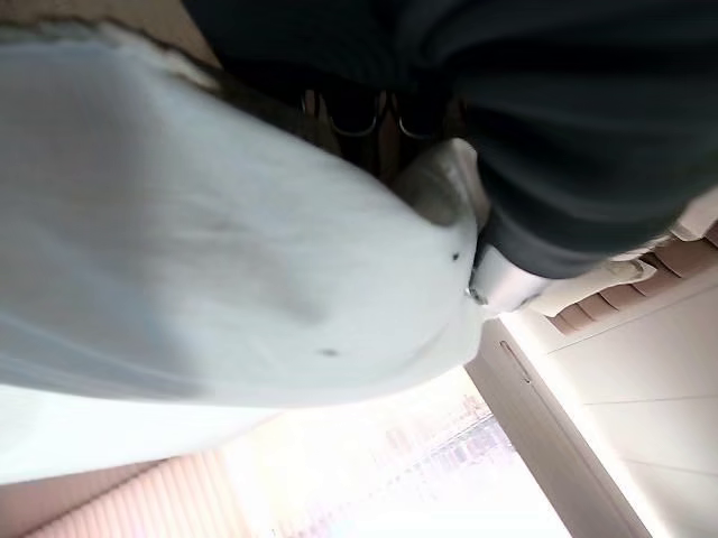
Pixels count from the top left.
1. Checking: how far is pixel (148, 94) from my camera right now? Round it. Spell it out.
nine centimetres
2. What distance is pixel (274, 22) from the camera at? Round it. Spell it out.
eight centimetres
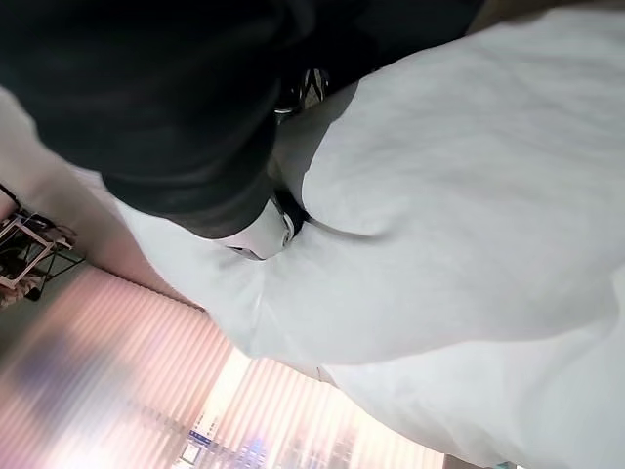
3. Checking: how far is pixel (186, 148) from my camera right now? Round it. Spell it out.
ten centimetres
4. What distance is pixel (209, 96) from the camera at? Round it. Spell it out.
ten centimetres
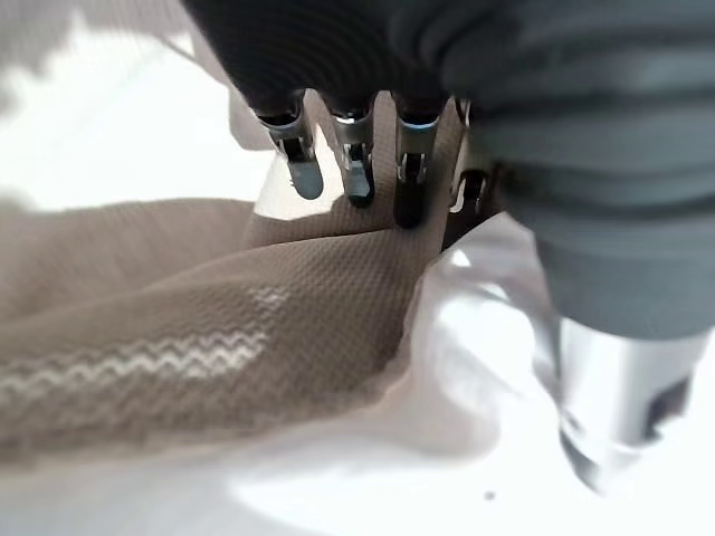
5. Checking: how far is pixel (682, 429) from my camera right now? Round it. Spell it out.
nine centimetres
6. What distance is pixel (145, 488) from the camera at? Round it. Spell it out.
nine centimetres
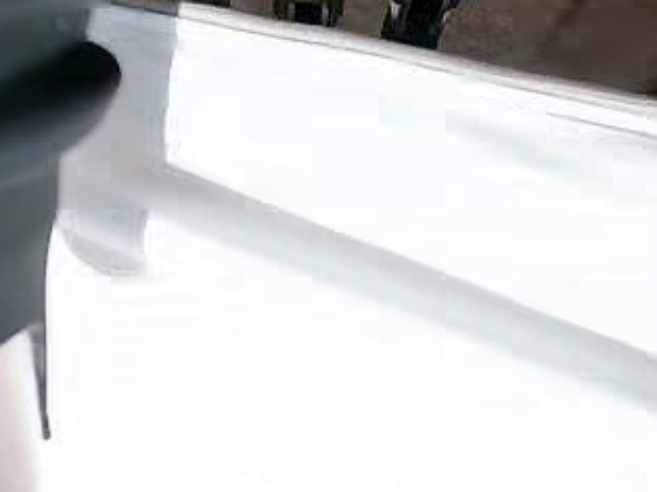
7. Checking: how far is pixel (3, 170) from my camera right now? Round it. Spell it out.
seven centimetres
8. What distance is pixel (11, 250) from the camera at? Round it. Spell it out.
eleven centimetres
